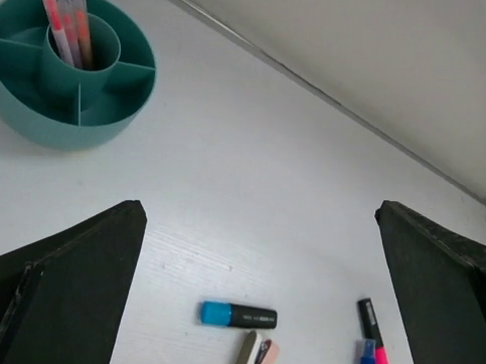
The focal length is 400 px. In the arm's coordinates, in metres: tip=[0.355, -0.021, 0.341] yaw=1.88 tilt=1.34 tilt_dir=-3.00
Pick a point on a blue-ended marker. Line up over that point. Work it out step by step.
Blue-ended marker: at (214, 313)
Spot straight below the gripper: (84, 284)
Offset right in the image ≈ 0.143 m
Offset up in the image ≈ -0.025 m
Image right, in the arm's axes = (cos(yaw), sin(yaw)) = (cos(1.88), sin(1.88)) = (-0.304, 0.953)
Image up, in the arm's axes = (-sin(yaw), cos(yaw)) = (-0.953, -0.304)
Move = offset right × image right + offset up × image up = 0.143 × (-0.304, 0.953) + (-0.025) × (-0.953, -0.304) = (-0.020, 0.144) m
Target = tip + move = (0.355, -0.021) + (-0.020, 0.144) = (0.335, 0.123) m
Length of the move = √((-0.020)² + 0.144²) = 0.145 m
Lined up before moving (within 0.02 m)? 0.145 ≥ 0.02, so no
